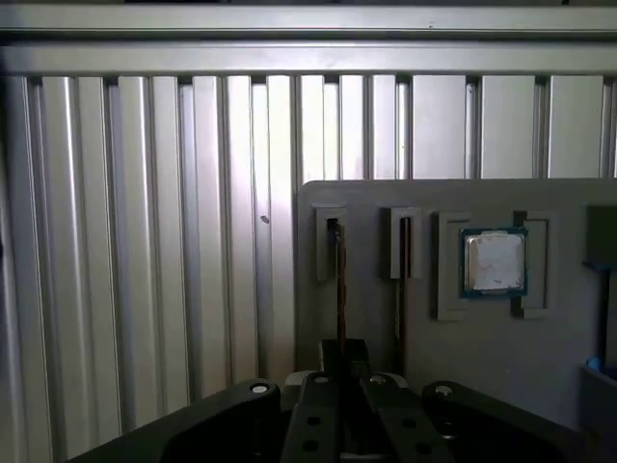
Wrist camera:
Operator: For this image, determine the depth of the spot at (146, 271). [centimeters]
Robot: That's 20.9 cm.
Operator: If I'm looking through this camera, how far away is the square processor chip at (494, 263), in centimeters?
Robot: That's 19.8 cm.
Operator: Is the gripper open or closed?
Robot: Closed, or nearly so
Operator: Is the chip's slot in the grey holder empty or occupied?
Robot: The slot is occupied by the chip.
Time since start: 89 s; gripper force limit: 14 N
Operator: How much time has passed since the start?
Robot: 89 s
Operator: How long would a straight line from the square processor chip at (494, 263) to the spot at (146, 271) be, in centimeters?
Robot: Around 18.7 cm, point to point.
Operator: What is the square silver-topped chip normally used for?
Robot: Processing data in a computer
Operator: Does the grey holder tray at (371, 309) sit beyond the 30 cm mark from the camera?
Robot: No.
